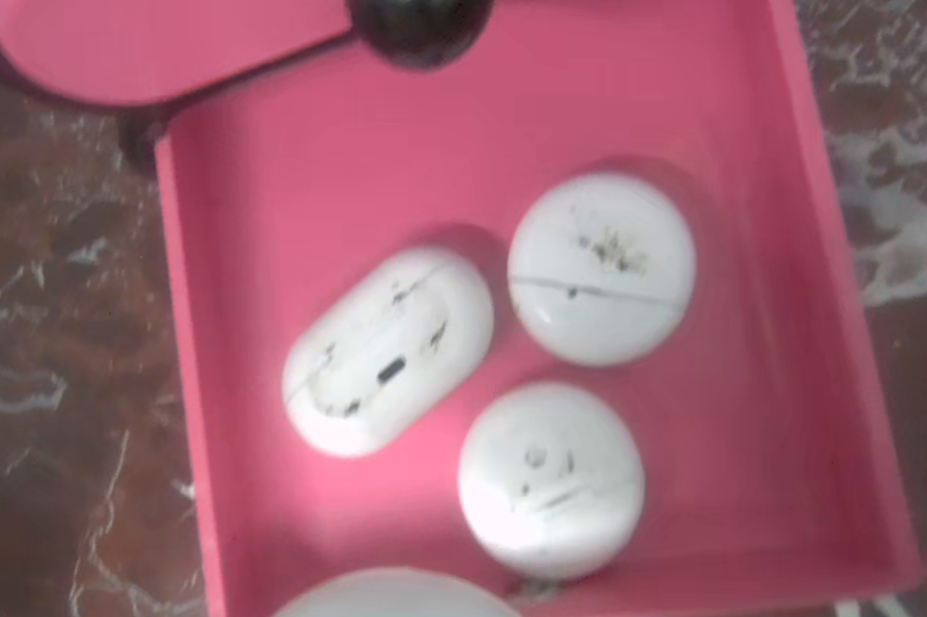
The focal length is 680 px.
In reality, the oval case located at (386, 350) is 3.8 cm wide.
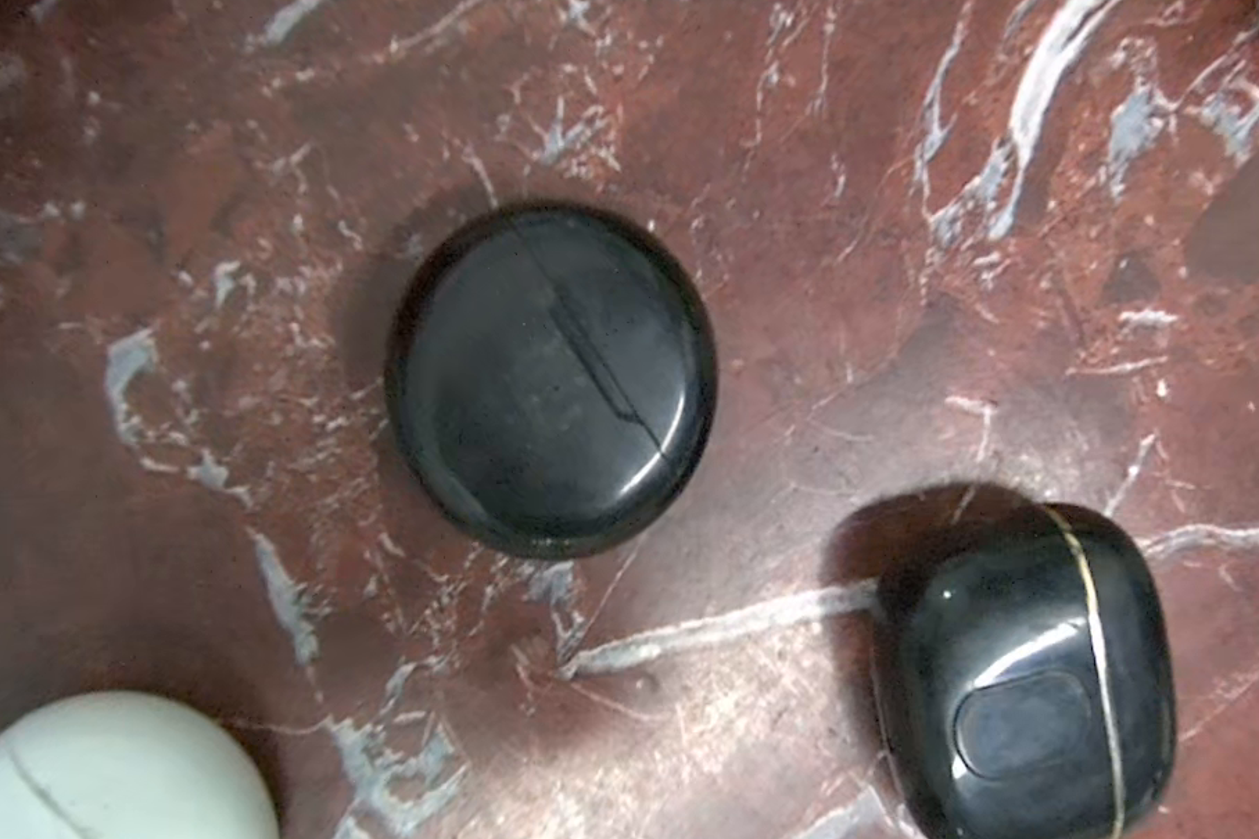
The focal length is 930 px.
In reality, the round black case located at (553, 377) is 4.7 cm wide.
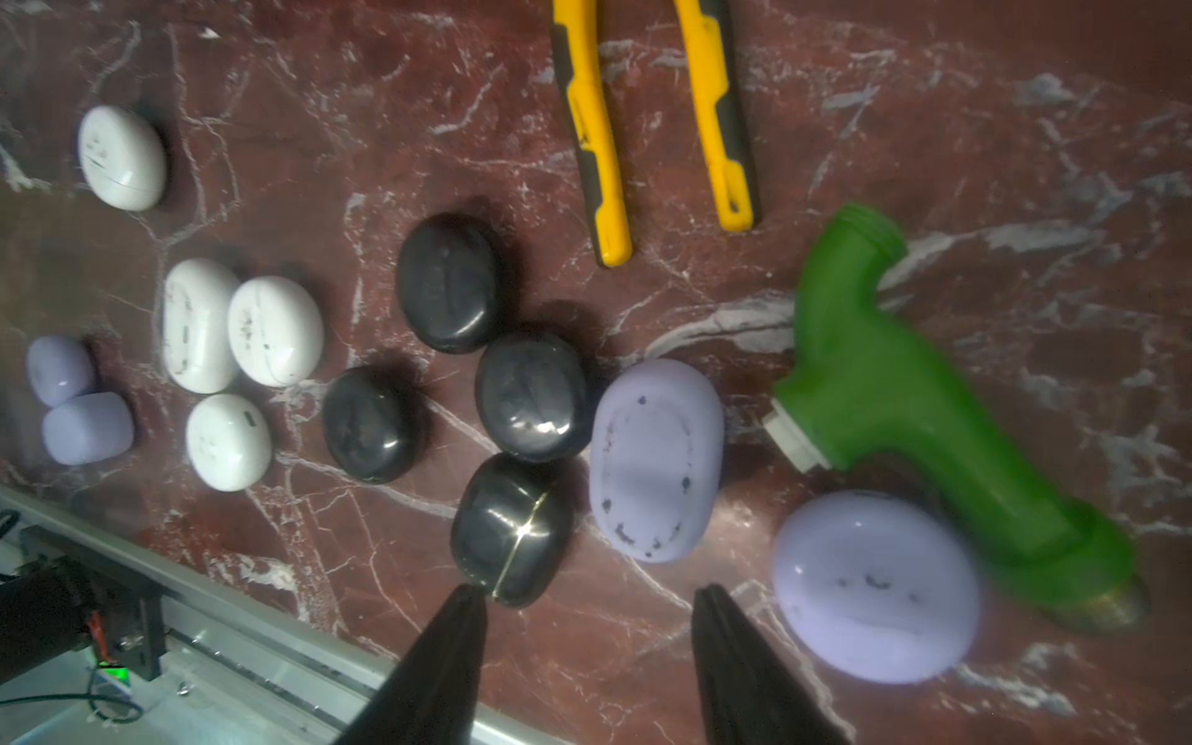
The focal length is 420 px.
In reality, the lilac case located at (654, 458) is 4.0 cm wide.
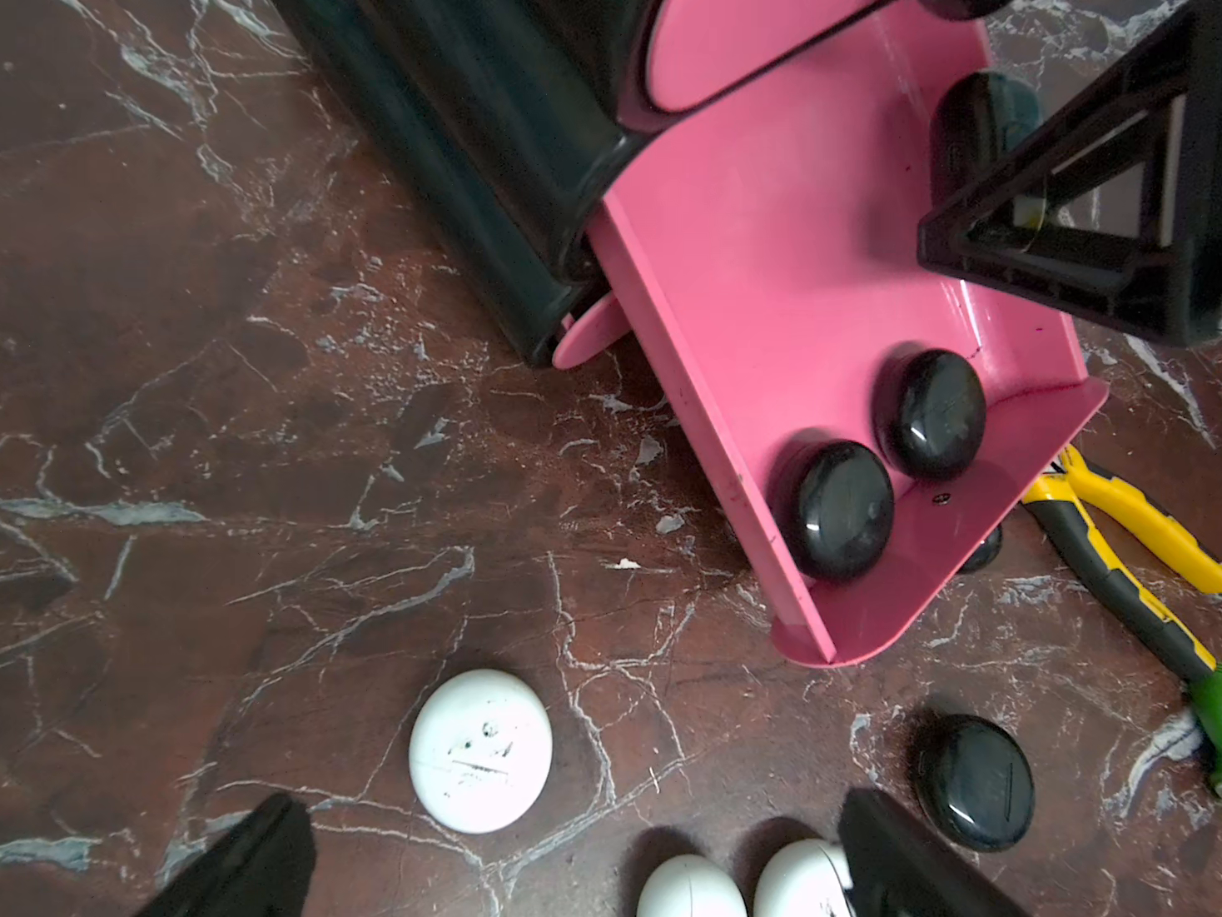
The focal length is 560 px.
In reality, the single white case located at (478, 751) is 4.9 cm wide.
